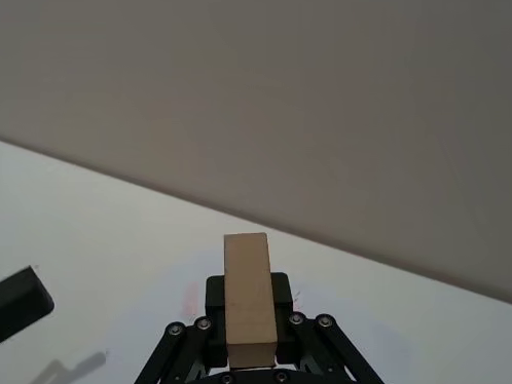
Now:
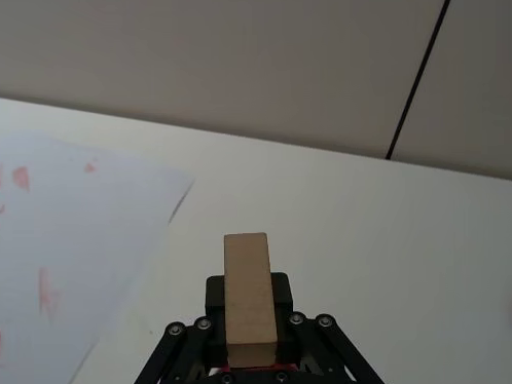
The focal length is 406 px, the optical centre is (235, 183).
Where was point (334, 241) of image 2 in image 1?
out of view
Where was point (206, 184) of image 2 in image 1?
[429, 356]
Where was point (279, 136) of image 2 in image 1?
[511, 295]
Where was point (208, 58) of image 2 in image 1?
[443, 202]
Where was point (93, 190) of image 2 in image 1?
hidden
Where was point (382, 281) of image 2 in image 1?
out of view
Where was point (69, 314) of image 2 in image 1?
out of view
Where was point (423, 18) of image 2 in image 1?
out of view
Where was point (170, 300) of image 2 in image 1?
out of view
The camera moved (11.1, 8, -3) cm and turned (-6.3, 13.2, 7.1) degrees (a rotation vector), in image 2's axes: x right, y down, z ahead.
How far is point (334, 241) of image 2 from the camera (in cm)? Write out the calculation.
In image 1: out of view, so can't triangulate
Depth ≈ 33.0 cm
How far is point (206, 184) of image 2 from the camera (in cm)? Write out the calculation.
In image 1: (429, 356)
Lens distortion: small
With the camera's turn undone = (429, 356) rotated by (6.3, -13.2, -7.1) degrees = (334, 277)
Shift in x = 334 − 206 = 128 px
Pixels from centre = 334 − 235 = 99 px
Depth = (focal length × move right − pixels from centre × move ahead) / shift = (406 × 11.1 − 99 × (-3)) / 128 = (4506.6 − (-297)) / 128 = 4803.6 / 128 = 37.5 cm
